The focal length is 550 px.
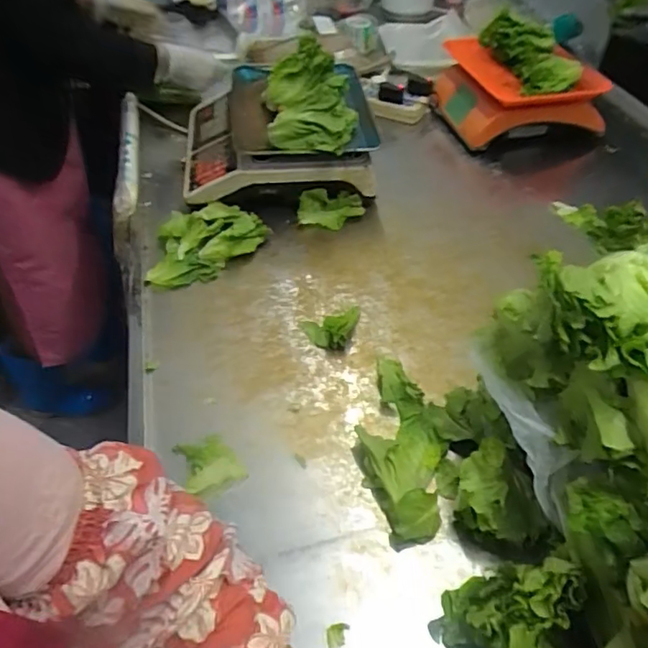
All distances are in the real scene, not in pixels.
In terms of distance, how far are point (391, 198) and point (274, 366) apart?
1.416ft

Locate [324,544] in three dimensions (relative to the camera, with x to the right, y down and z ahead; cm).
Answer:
(0.0, 21.8, 54.9)

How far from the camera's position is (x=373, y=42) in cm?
124.1

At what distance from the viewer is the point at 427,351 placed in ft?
2.349

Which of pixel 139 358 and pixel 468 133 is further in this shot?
pixel 468 133

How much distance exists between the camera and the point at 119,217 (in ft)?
2.821

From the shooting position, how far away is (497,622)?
1.468 feet

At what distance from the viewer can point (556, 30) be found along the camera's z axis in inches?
49.55

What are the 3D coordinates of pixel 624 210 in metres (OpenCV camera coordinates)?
(0.434, -0.164, 0.799)

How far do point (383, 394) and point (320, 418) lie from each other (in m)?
0.082

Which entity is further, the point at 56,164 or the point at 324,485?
the point at 56,164

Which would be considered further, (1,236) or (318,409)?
(1,236)

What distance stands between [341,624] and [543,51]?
98.4cm

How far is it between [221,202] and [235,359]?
0.297m

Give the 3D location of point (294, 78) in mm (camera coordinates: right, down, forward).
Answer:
(-44, -375, 846)

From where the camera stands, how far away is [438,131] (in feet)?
3.604

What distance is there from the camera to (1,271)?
1109mm

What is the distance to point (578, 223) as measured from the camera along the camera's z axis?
2.962 ft

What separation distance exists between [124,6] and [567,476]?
3.579 feet

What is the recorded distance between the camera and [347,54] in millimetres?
1298

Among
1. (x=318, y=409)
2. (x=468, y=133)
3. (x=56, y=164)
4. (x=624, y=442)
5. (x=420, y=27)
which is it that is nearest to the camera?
(x=624, y=442)

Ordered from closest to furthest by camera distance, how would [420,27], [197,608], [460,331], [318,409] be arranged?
[197,608], [318,409], [460,331], [420,27]

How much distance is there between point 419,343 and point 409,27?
108.4 centimetres
